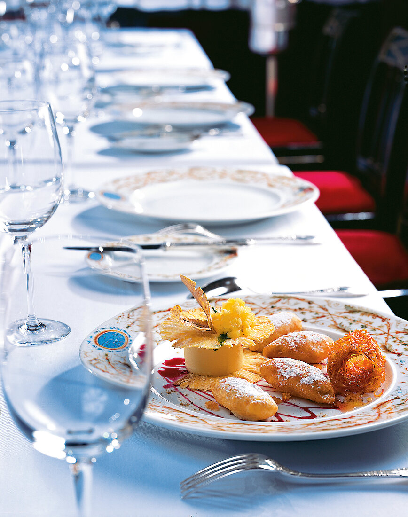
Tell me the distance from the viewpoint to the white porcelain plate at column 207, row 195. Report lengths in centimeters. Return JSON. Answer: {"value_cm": 128.7}
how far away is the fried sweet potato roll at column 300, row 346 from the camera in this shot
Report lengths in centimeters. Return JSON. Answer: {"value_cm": 82.8}
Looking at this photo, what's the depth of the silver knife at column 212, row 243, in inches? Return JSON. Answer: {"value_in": 42.1}
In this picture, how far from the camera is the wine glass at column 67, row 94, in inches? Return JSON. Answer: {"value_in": 51.3}
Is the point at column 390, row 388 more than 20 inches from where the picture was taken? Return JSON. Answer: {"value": true}
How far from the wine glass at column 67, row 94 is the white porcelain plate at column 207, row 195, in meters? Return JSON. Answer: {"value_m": 0.221}
